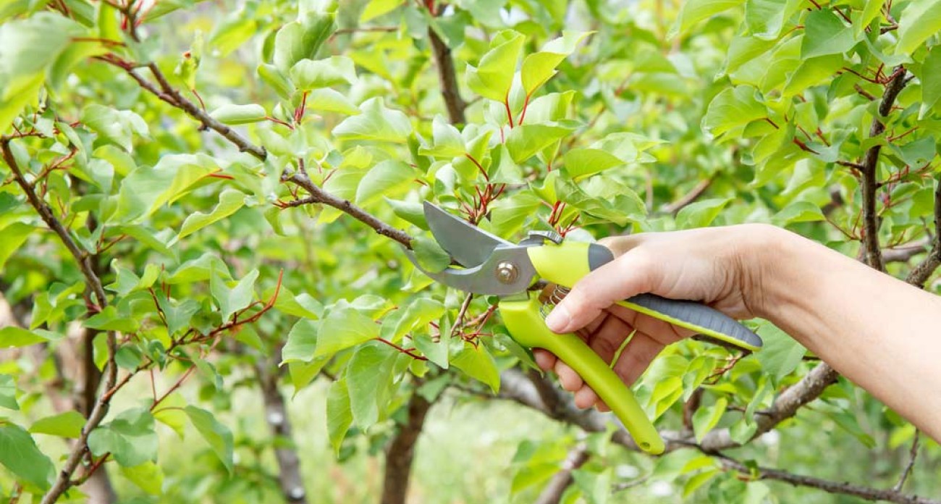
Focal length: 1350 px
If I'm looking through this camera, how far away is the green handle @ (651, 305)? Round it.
77 cm.

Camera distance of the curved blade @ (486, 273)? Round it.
77 cm.

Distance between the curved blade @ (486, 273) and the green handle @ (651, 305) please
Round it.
10 cm.

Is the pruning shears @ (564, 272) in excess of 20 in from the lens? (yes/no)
Yes.

